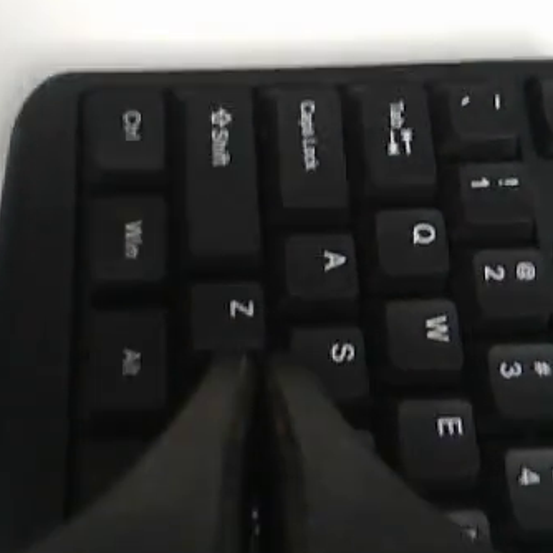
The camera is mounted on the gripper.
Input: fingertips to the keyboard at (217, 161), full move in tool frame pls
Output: 0.007 meters to the left, 0.027 meters up, 0.061 meters forward.
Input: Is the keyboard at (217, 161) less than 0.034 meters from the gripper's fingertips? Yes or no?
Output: No.
